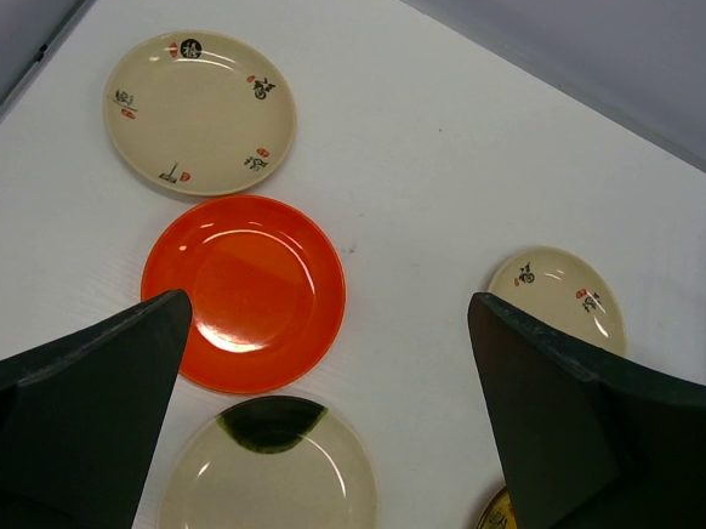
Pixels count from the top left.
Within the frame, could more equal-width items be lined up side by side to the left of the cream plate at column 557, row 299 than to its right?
yes

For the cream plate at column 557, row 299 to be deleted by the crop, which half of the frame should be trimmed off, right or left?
right

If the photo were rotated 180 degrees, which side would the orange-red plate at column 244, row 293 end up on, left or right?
right

